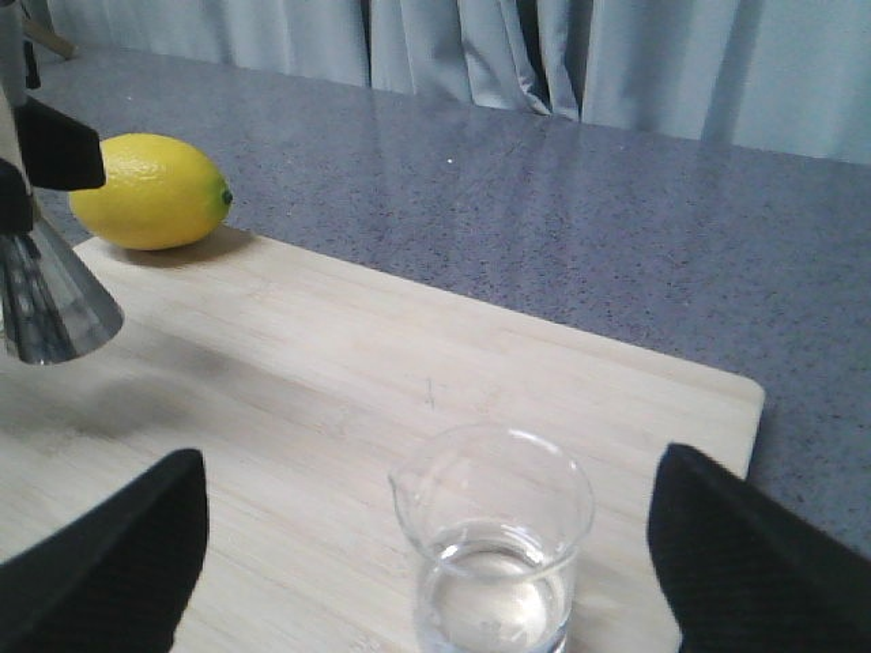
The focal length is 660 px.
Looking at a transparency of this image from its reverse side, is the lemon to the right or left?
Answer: Right.
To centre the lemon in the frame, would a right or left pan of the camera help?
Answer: Left.
